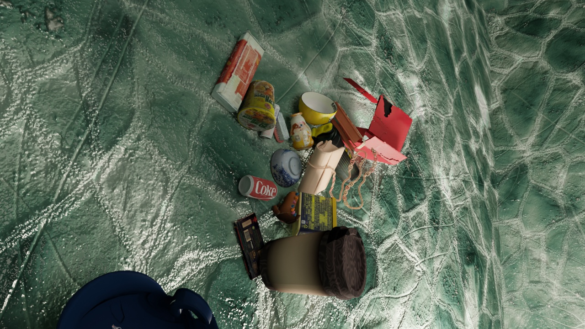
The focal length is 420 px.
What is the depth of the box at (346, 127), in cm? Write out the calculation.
Opposite edges: (335, 102), (361, 139)
Actual span parallel to the image plane ~ 14.1 cm
Apparent span = sqrt((361 - 335)**2 + (139 - 102)**2) = 45 px
Depth = focal length * actual span / apparent span = 420 * 14.1 / 45 = 131.6 cm
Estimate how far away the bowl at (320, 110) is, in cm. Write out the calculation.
Opposite edges: (298, 108), (337, 108)
Actual span parallel to the image plane ~ 11.6 cm
Apparent span = 337 - 298 = 39 px
Depth = focal length * actual span / apparent span = 420 * 11.6 / 39 = 124.9 cm
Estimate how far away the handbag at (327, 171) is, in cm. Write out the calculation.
Opposite edges: (313, 150), (374, 171)
Actual span parallel to the image plane ~ 18.0 cm
Apparent span = sqrt((374 - 313)**2 + (171 - 150)**2) = 65 px
Depth = focal length * actual span / apparent span = 420 * 18.0 / 65 = 116.3 cm
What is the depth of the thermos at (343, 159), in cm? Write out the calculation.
Opposite edges: (324, 132), (350, 180)
Actual span parallel to the image plane ~ 17.2 cm
Apparent span = sqrt((350 - 324)**2 + (180 - 132)**2) = 55 px
Depth = focal length * actual span / apparent span = 420 * 17.2 / 55 = 131.3 cm
